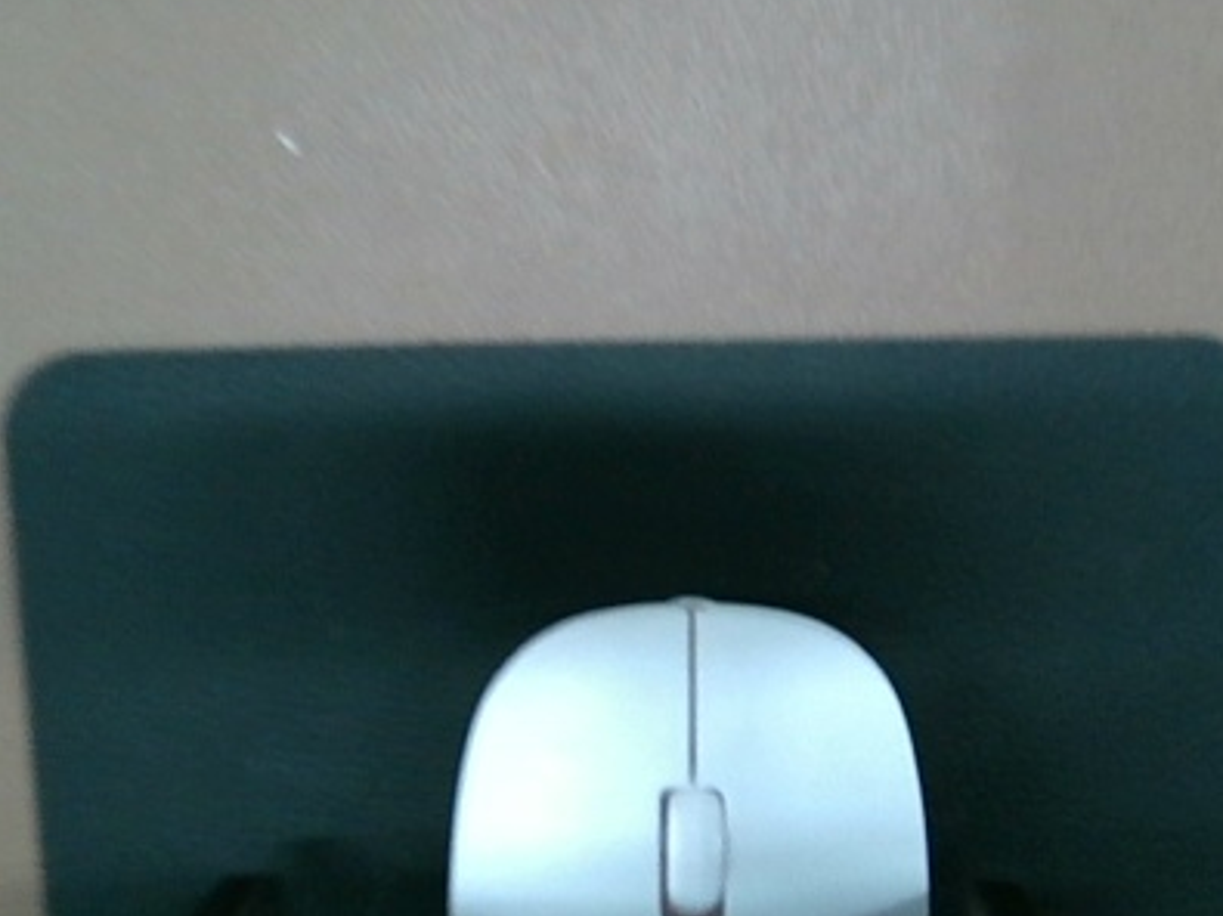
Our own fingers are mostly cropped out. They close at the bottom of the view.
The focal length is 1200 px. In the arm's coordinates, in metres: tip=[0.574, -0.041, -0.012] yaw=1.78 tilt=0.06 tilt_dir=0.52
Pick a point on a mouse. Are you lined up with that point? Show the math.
Mouse: pixel (685, 824)
Going straight down, the gripper lands at: (624, 912)
Error right in the picture: about 0.008 m
Error up in the picture: about 0.021 m
Picture right, in the arm's axes = (cos(yaw), sin(yaw)) = (cos(1.78), sin(1.78)) = (-0.208, 0.978)
Picture up, in the arm's axes = (-sin(yaw), cos(yaw)) = (-0.978, -0.208)
Move = error right * picture right + error up * picture up = 0.008 * (-0.208, 0.978) + 0.021 * (-0.978, -0.208) = (-0.022, 0.003) m
Goal = tip + move = (0.574, -0.041) + (-0.022, 0.003) = (0.552, -0.038) m
Distance to move = sqrt((-0.022)^2 + 0.003^2) = 0.022 m
Lined up (within 0.02 m)? 0.022 >= 0.02, so no
